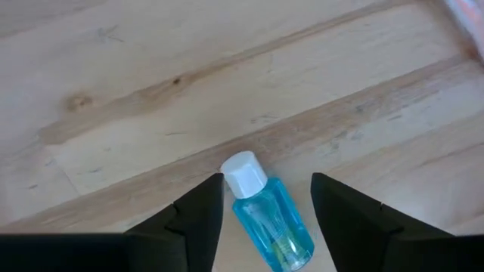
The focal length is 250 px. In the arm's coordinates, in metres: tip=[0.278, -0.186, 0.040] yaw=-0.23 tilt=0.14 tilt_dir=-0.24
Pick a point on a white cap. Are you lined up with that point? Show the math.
White cap: at (244, 175)
Spot straight below the gripper: (249, 140)
Gap right in the picture ~ -0.006 m
Gap up in the picture ~ -0.012 m
Picture right, in the arm's axes = (cos(yaw), sin(yaw)) = (cos(-0.23), sin(-0.23)) = (0.974, -0.228)
Picture up, in the arm's axes = (-sin(yaw), cos(yaw)) = (0.228, 0.974)
Move = gap right * picture right + gap up * picture up = -0.006 * (0.974, -0.228) + (-0.012) * (0.228, 0.974) = (-0.009, -0.010) m
Goal = tip + move = (0.278, -0.186) + (-0.009, -0.010) = (0.269, -0.196) m
Distance to move = sqrt((-0.009)**2 + (-0.010)**2) = 0.013 m
Lined up (within 0.02 m)? 0.013 < 0.02, so yes
